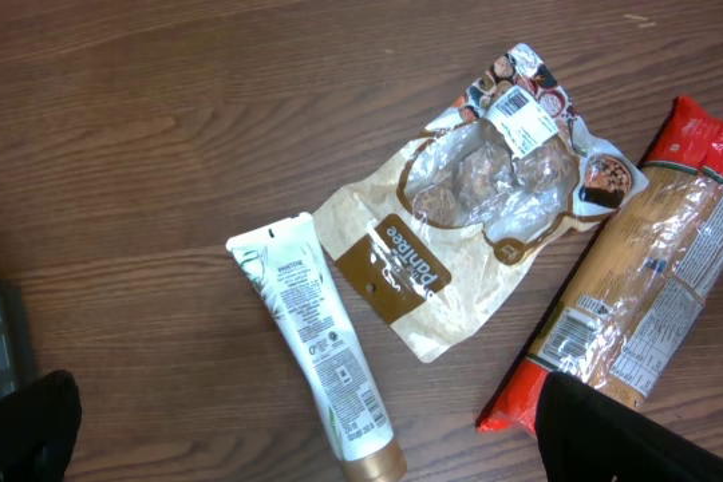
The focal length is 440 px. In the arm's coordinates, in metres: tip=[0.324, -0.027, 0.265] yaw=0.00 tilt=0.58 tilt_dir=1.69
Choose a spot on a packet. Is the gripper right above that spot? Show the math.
Packet: pixel (435, 232)
Where the gripper would land: (323, 325)
Error right in the image ~ 0.086 m
Error up in the image ~ 0.072 m
Image right, in the arm's axes = (cos(yaw), sin(yaw)) = (cos(0.00), sin(0.00)) = (1.000, 0.000)
Image up, in the arm's axes = (-sin(yaw), cos(yaw)) = (0.000, 1.000)
Move = error right * image right + error up * image up = 0.086 * (1.000, 0.000) + 0.072 * (0.000, 1.000) = (0.086, 0.072) m
Target = tip + move = (0.324, -0.027) + (0.086, 0.072) = (0.410, 0.045) m
Distance to move = sqrt(0.086**2 + 0.072**2) = 0.112 m
Lined up (within 0.02 m)? 0.112 >= 0.02, so no
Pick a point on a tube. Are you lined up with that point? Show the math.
Tube: pixel (277, 253)
Where the gripper would land: (323, 325)
Error right in the image ~ -0.037 m
Error up in the image ~ 0.055 m
Image right, in the arm's axes = (cos(yaw), sin(yaw)) = (cos(0.00), sin(0.00)) = (1.000, 0.000)
Image up, in the arm's axes = (-sin(yaw), cos(yaw)) = (0.000, 1.000)
Move = error right * image right + error up * image up = -0.037 * (1.000, 0.000) + 0.055 * (0.000, 1.000) = (-0.037, 0.055) m
Target = tip + move = (0.324, -0.027) + (-0.037, 0.055) = (0.287, 0.028) m
Distance to move = sqrt((-0.037)**2 + 0.055**2) = 0.066 m
Lined up (within 0.02 m)? 0.066 >= 0.02, so no
